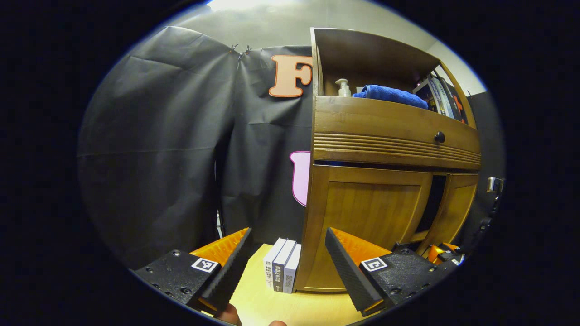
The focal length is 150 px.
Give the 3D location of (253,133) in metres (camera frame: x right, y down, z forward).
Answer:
(-0.170, -0.166, 0.641)

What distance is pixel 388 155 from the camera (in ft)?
0.740

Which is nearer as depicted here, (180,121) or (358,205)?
(358,205)

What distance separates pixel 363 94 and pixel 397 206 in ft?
0.971

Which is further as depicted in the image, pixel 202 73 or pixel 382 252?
pixel 202 73

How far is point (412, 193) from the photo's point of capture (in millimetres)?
220

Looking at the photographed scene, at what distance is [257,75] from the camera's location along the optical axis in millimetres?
664

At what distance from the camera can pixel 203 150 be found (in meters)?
0.456

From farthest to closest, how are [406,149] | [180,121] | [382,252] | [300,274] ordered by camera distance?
[180,121]
[300,274]
[406,149]
[382,252]

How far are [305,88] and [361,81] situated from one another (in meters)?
0.297

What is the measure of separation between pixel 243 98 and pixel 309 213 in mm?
679

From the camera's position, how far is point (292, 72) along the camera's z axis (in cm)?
64.9

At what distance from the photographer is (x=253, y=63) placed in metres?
0.658

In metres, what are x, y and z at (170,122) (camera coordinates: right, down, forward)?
(-0.400, -0.161, 0.341)

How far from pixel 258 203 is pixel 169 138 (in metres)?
0.512

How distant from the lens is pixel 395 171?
0.227 m

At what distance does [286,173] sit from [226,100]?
483 millimetres

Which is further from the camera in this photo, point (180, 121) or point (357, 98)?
point (180, 121)

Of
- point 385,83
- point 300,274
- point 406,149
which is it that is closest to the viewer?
point 406,149

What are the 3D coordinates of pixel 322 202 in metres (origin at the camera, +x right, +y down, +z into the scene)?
(0.064, 0.084, 0.269)

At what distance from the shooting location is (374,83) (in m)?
0.524

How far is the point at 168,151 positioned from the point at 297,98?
61.6cm

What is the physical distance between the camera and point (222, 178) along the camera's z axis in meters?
0.591
